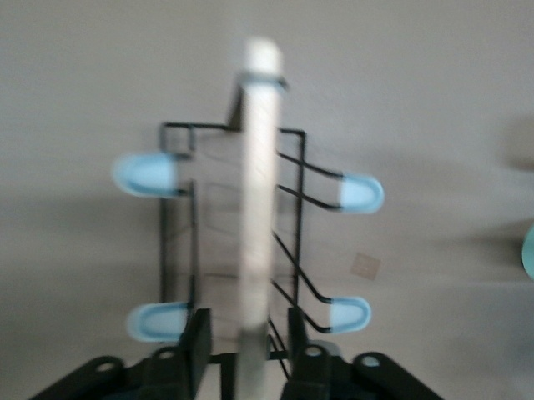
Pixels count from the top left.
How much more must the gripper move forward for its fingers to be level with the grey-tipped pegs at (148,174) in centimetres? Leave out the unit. 3.6
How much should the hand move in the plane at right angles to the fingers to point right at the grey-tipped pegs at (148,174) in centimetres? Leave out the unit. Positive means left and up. [+6.2, +7.7]
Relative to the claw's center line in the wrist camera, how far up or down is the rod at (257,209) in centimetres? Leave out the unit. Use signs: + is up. +6.0
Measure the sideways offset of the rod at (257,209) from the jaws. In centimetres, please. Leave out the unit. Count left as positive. -0.5
